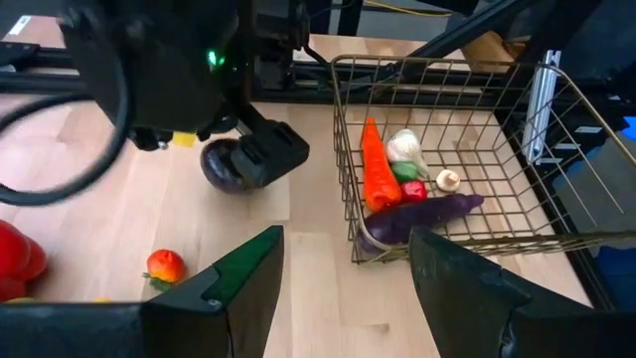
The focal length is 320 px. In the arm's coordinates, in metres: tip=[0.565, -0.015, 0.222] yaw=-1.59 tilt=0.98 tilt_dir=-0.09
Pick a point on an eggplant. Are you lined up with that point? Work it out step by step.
Eggplant: pixel (422, 218)
Where the gripper would land, going straight down: (310, 349)
Offset right in the image: about 0.120 m
Offset up in the image: about 0.125 m
Image right, in the arm's axes = (cos(yaw), sin(yaw)) = (cos(-1.59), sin(-1.59)) = (-0.019, -1.000)
Image up, in the arm's axes = (-sin(yaw), cos(yaw)) = (1.000, -0.019)
Move = offset right * image right + offset up * image up = 0.120 * (-0.019, -1.000) + 0.125 * (1.000, -0.019) = (0.123, -0.122) m
New position = tip + move = (0.565, -0.015) + (0.123, -0.122) = (0.688, -0.137) m
Length of the move = sqrt(0.123^2 + (-0.122)^2) = 0.173 m
Lined up (within 0.02 m)? 0.173 >= 0.02, so no
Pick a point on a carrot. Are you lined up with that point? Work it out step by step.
Carrot: pixel (377, 172)
Where the gripper would land, going straight down: (310, 349)
Offset right in the image: about 0.075 m
Offset up in the image: about 0.185 m
Image right, in the arm's axes = (cos(yaw), sin(yaw)) = (cos(-1.59), sin(-1.59)) = (-0.019, -1.000)
Image up, in the arm's axes = (-sin(yaw), cos(yaw)) = (1.000, -0.019)
Move = offset right * image right + offset up * image up = 0.075 * (-0.019, -1.000) + 0.185 * (1.000, -0.019) = (0.184, -0.079) m
New position = tip + move = (0.565, -0.015) + (0.184, -0.079) = (0.749, -0.094) m
Length of the move = sqrt(0.184^2 + (-0.079)^2) = 0.200 m
Lined up (within 0.02 m)? 0.200 >= 0.02, so no
